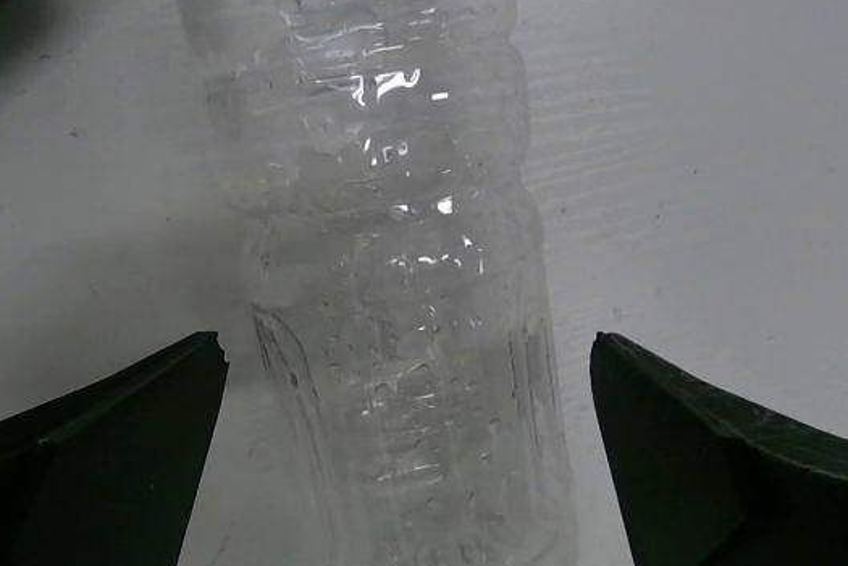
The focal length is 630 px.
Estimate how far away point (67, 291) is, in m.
0.15
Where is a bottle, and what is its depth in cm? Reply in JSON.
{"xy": [348, 4], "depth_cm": 14.7}
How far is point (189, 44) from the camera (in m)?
0.14
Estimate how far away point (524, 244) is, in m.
0.17
